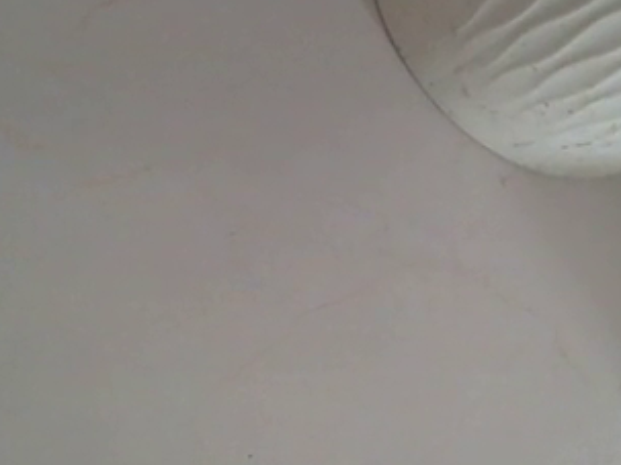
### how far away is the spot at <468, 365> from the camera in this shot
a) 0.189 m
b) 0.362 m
b) 0.362 m

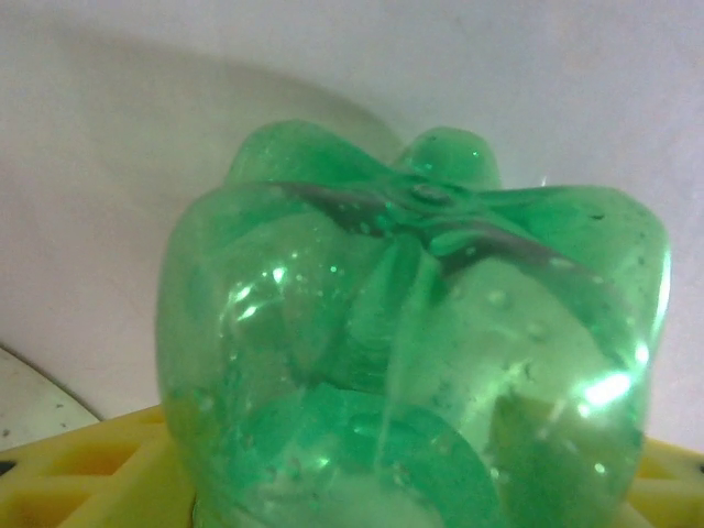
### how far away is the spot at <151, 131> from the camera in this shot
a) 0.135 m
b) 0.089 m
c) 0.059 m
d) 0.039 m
b) 0.089 m

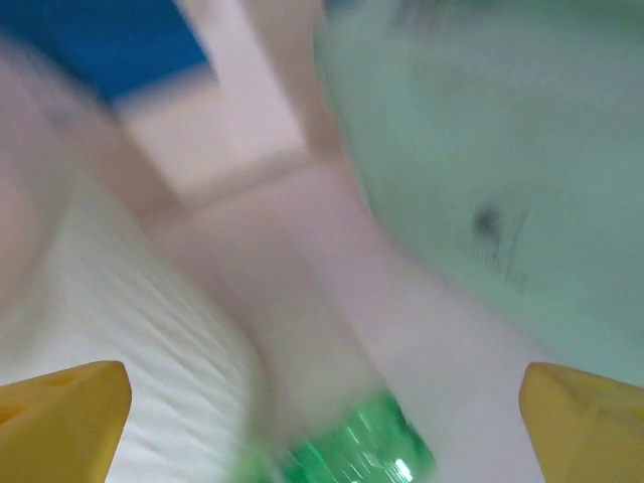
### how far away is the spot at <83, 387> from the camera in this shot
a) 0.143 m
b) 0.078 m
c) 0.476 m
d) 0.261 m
b) 0.078 m

